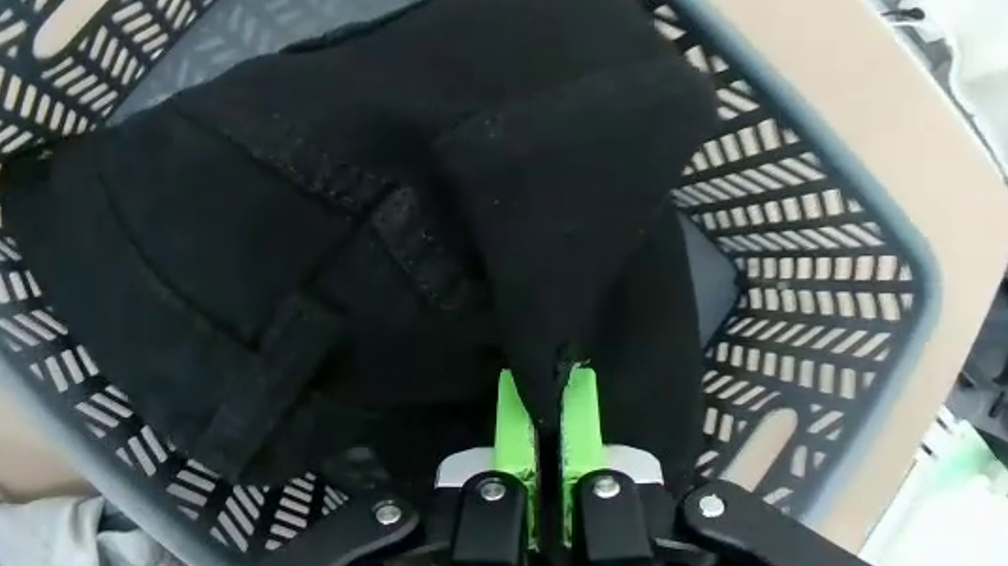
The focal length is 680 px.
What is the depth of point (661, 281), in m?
0.17
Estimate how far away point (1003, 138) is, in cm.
143.8
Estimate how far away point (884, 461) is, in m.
0.35
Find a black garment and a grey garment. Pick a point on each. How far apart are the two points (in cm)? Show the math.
Black garment: at (305, 256), depth ~ 15.3 cm
Grey garment: at (72, 557), depth ~ 20.1 cm
Difference in the image plane ~ 18.8 cm
Depth difference = 20.1 - 15.3 = 4.8 cm
Distance = sqrt(difference in the image plane**2 + depth difference**2) = sqrt(18.8**2 + 4.8**2) = 19.4 cm
